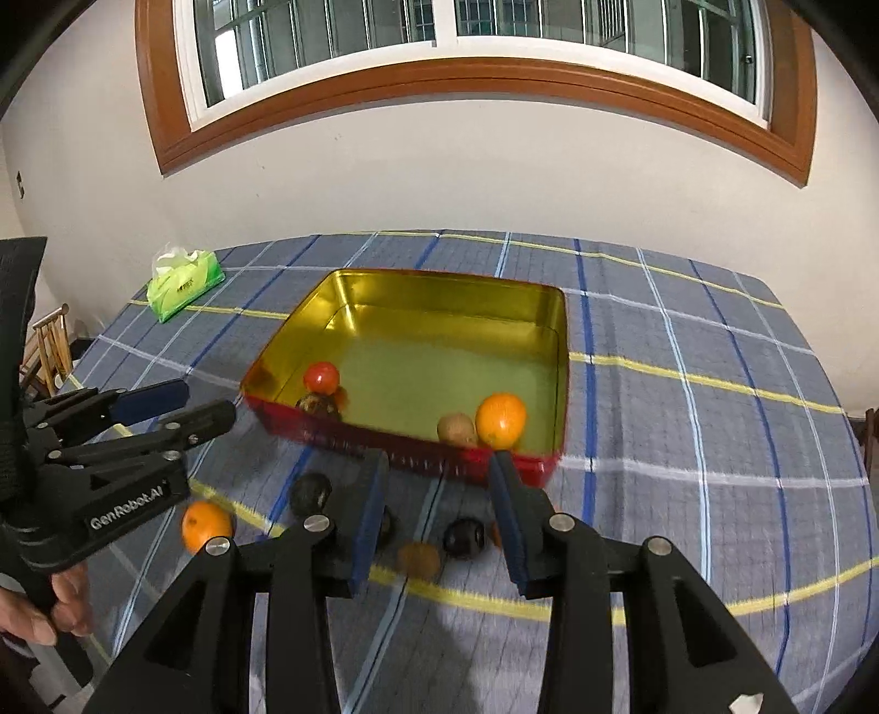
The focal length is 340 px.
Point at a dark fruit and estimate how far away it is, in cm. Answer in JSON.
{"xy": [465, 536], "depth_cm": 17.6}
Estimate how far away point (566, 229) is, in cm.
55.7
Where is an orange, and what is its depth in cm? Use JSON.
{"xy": [501, 415], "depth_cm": 21.8}
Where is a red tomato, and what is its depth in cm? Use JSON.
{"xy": [322, 375], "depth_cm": 26.2}
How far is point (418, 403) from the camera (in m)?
0.269
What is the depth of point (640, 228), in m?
0.512
